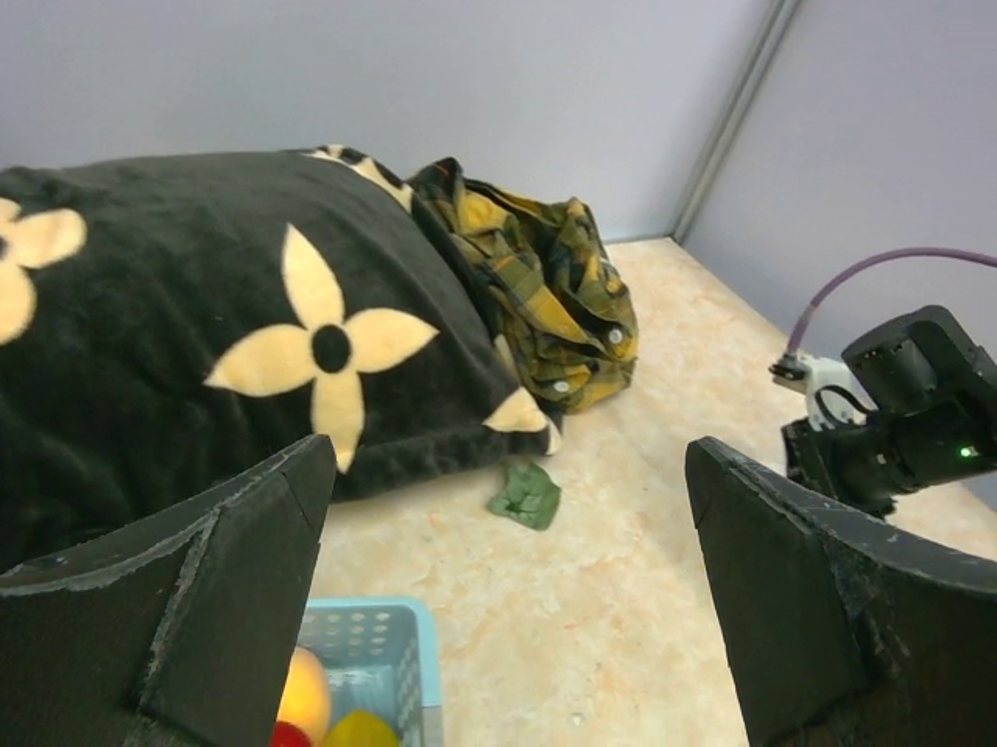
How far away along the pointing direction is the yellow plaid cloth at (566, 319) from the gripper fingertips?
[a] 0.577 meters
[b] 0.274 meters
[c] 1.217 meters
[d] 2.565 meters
b
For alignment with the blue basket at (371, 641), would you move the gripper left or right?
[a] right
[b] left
b
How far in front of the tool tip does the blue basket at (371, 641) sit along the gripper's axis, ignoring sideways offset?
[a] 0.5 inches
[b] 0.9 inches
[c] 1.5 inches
c
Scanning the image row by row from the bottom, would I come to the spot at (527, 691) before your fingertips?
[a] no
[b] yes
b
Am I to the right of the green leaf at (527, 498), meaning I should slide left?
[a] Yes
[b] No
b
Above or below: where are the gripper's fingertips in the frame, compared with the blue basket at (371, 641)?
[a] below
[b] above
b
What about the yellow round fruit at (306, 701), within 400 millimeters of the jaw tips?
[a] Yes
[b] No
a
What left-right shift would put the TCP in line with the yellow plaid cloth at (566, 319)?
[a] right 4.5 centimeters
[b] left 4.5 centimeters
a
